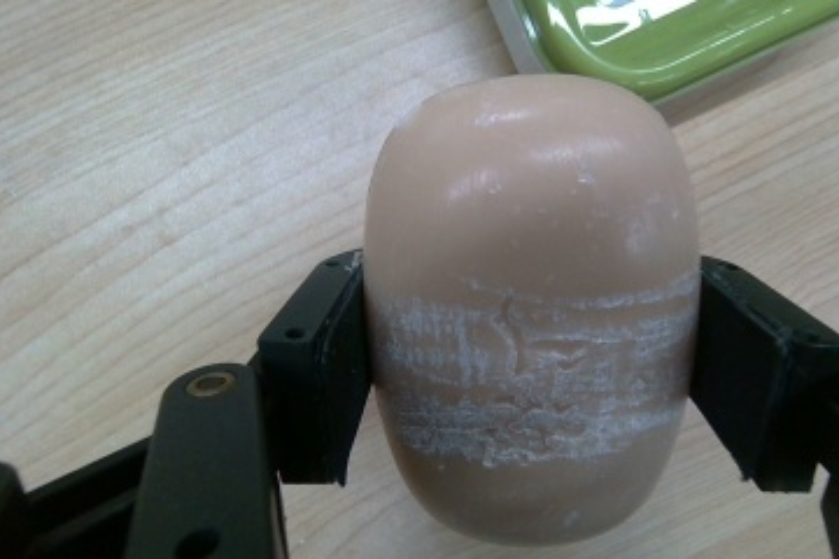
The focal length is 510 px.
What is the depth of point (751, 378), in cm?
7.1
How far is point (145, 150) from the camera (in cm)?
13.1
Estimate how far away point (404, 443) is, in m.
0.08
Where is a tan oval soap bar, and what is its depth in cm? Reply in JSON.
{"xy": [532, 255], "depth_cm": 6.7}
